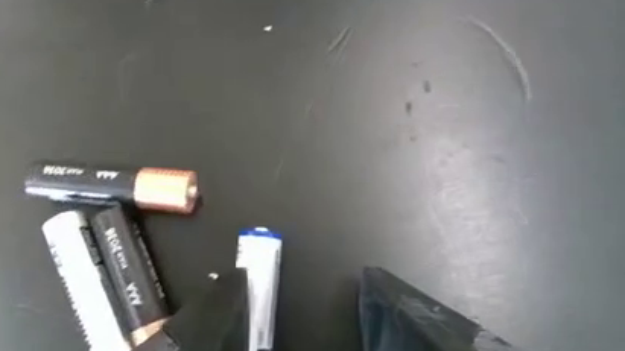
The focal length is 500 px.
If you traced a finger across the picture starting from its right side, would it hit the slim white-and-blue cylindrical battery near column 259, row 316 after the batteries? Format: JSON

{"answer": "no"}

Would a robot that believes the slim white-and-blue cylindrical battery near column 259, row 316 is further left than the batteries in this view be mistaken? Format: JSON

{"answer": "yes"}

